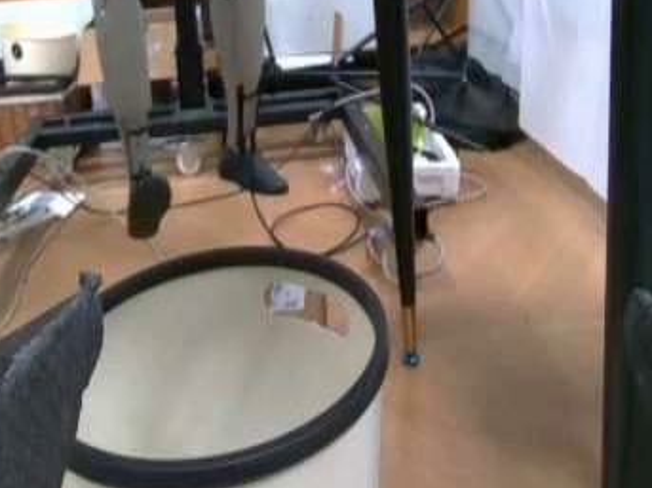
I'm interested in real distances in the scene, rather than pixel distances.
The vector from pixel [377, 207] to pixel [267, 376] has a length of 1.19 m.
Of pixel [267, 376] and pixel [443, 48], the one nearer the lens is pixel [267, 376].
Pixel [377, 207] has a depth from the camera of 1.68 m.
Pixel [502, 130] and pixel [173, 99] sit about 1.04 m from each other.
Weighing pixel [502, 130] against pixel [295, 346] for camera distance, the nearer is pixel [295, 346].
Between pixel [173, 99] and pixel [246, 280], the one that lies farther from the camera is pixel [173, 99].
